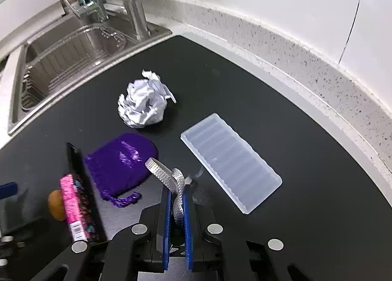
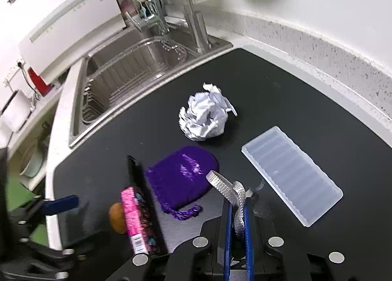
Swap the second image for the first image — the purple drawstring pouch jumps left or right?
left
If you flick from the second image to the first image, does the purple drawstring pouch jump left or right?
left
